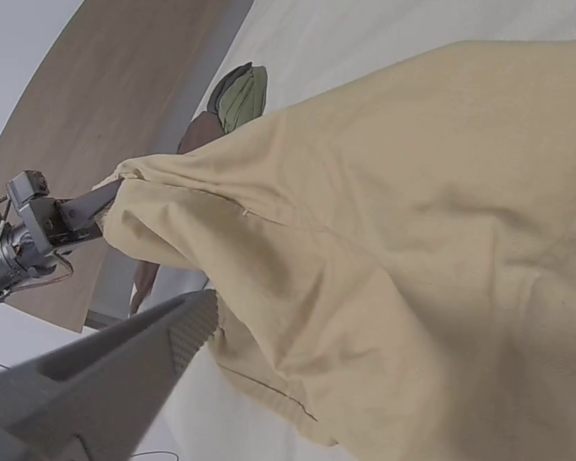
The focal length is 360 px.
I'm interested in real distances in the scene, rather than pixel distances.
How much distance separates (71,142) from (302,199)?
3.171ft

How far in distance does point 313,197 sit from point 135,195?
0.181 metres

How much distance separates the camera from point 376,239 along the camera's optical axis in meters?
0.160

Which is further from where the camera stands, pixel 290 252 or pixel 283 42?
pixel 283 42

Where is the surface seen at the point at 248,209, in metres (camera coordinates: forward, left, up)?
(0.268, 0.029, 0.015)

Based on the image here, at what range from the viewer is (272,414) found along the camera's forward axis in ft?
0.944

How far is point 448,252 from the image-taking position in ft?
0.410

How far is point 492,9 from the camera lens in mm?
172

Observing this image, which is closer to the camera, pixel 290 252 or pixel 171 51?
pixel 290 252

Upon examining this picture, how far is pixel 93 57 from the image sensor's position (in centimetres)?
94.4

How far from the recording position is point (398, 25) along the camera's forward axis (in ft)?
0.882

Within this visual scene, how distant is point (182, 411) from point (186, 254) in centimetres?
28.4

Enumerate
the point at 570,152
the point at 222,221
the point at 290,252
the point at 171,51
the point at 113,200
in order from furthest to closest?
the point at 171,51 → the point at 113,200 → the point at 222,221 → the point at 290,252 → the point at 570,152

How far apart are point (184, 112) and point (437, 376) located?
1.113 metres

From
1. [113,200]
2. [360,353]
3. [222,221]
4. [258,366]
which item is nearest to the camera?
[360,353]

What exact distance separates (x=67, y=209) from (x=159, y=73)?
0.817 meters

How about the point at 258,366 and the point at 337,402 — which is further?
the point at 258,366

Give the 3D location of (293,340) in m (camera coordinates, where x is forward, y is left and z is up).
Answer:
(0.223, -0.002, -0.066)

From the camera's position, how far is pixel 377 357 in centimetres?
17.4

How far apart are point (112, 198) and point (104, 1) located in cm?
93.9

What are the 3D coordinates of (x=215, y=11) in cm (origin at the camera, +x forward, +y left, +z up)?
(108.7, 28.4, 72.1)

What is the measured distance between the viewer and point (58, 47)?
2.953ft

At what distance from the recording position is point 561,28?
12.6cm
